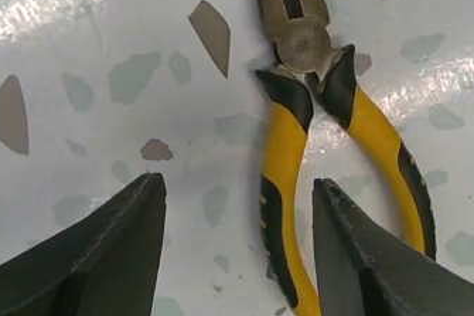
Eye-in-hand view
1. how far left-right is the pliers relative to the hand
0.7 inches right
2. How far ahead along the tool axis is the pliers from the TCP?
approx. 2.5 inches
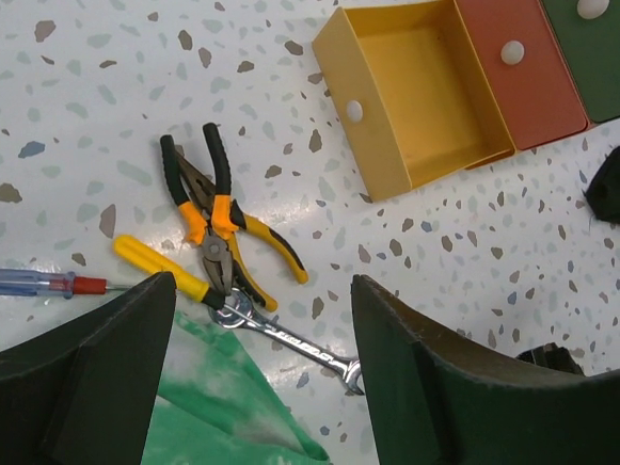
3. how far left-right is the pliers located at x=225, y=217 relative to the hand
1.6 inches left
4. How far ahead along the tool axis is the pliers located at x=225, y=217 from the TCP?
approx. 5.7 inches
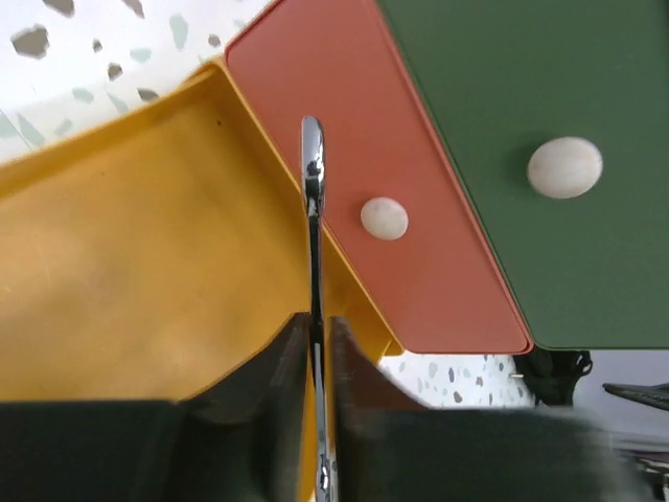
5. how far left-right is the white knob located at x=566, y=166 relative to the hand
3.2 inches right
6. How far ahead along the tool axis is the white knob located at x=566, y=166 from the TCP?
approx. 1.1 inches
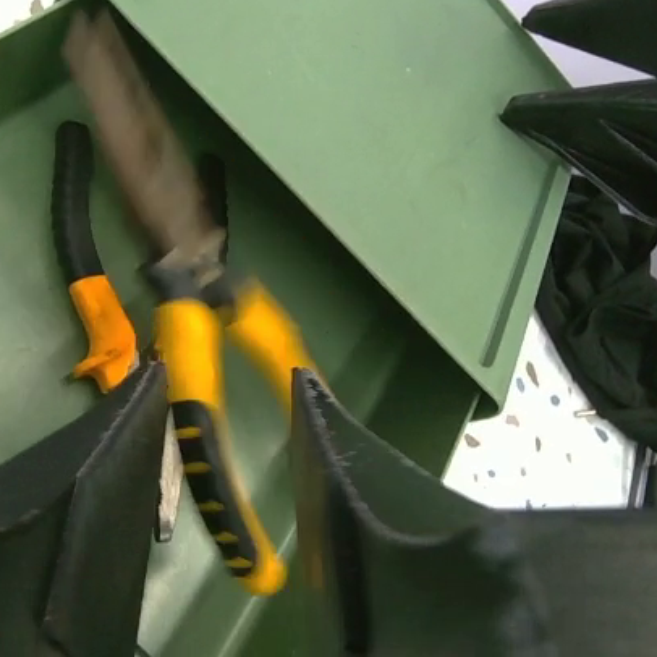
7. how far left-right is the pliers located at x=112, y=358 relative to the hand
1.5 inches left
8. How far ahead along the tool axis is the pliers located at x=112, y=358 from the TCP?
approx. 1.3 inches
